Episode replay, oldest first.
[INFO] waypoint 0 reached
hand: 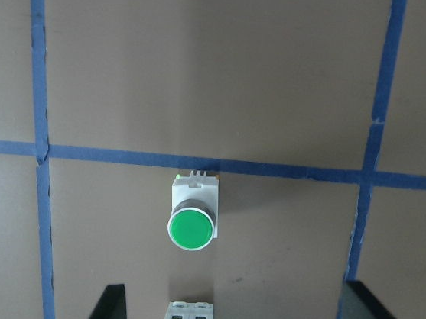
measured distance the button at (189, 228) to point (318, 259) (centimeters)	12
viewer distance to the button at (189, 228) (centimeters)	20
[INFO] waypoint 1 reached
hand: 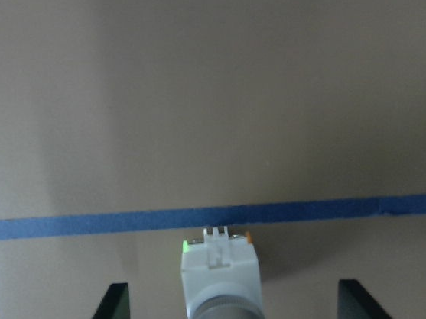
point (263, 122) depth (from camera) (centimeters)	16
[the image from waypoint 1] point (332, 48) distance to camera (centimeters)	15
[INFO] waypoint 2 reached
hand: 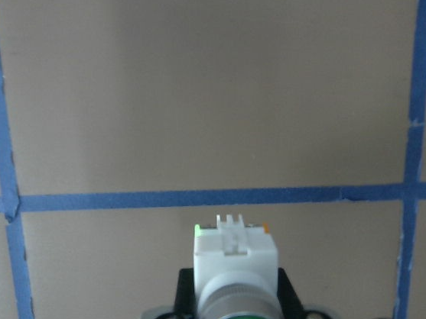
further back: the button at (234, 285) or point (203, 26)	point (203, 26)
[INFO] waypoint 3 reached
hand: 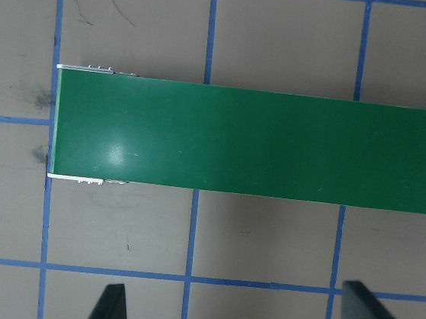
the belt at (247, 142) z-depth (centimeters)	50
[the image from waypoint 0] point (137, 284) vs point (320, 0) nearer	point (320, 0)
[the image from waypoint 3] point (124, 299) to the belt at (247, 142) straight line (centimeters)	37
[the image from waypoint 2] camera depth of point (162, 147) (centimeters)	20
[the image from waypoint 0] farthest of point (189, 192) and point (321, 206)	point (321, 206)
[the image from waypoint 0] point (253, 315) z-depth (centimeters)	28
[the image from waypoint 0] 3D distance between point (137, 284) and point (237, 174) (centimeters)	12
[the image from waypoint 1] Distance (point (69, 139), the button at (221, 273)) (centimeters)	9
